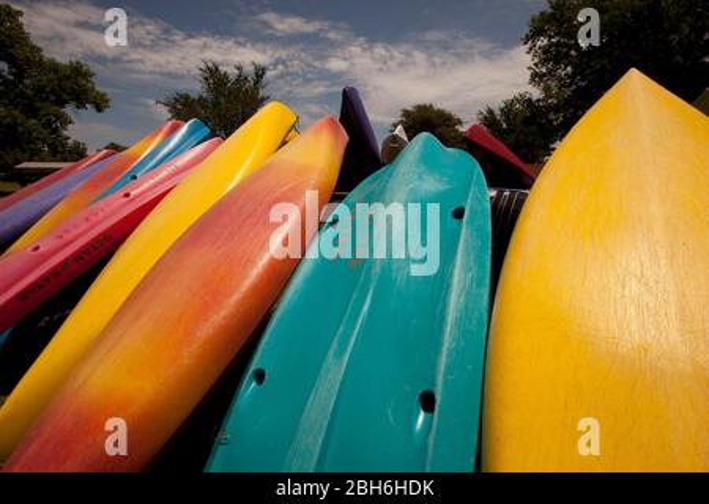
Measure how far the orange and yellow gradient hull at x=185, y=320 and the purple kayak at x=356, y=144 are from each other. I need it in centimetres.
178.4 centimetres
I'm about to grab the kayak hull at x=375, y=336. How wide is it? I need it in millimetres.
Looks like 696 millimetres.
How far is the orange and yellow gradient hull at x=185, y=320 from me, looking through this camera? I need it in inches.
Roughly 62.1 inches from the viewpoint.
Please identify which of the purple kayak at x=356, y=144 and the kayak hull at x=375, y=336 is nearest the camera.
Looks like the kayak hull.
